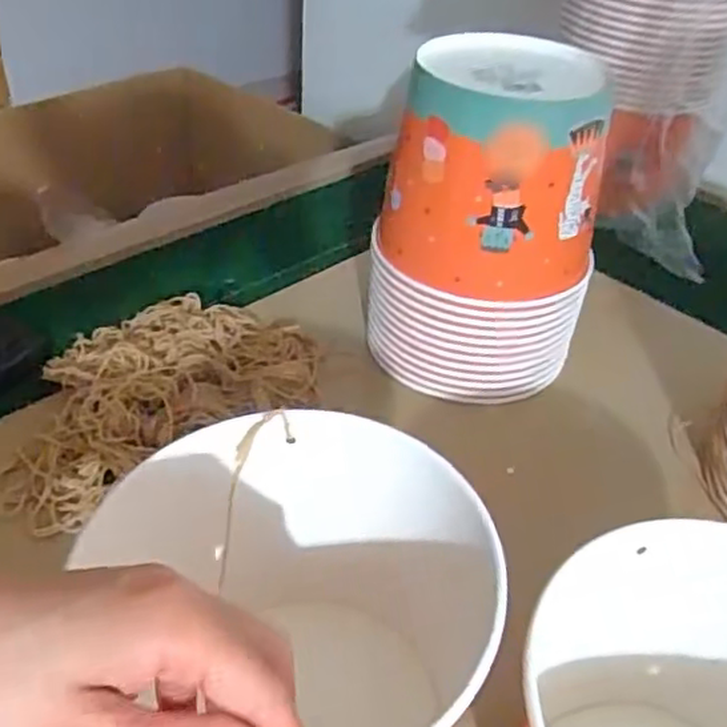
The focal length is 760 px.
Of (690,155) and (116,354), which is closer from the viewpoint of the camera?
(116,354)

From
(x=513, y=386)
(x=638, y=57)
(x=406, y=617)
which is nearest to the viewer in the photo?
(x=406, y=617)

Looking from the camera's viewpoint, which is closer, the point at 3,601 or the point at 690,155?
the point at 3,601

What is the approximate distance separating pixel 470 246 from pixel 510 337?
83 mm

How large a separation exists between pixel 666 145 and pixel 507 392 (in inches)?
12.54

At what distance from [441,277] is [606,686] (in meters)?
0.26

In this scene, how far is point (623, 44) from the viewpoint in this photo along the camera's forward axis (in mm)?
648

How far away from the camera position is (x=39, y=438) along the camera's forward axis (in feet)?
1.57

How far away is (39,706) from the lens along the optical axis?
0.20 metres

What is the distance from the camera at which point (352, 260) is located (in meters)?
0.69

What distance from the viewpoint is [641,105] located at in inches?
26.54

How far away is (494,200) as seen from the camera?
46.6 centimetres

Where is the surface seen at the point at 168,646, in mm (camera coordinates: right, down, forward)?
(-53, 77, 207)

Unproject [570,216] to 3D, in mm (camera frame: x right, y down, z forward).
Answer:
(132, -94, 485)

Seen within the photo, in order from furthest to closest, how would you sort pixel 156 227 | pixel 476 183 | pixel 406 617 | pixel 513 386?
1. pixel 156 227
2. pixel 513 386
3. pixel 476 183
4. pixel 406 617

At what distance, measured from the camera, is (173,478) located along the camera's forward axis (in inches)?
12.81

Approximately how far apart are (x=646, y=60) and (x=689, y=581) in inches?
19.16

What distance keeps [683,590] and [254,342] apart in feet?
1.12

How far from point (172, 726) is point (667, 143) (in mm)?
664

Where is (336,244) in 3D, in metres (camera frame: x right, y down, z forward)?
(-0.026, -0.115, 0.734)

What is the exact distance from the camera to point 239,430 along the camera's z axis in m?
0.34

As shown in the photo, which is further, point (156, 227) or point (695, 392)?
point (156, 227)

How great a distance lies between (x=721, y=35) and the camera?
2.043 ft
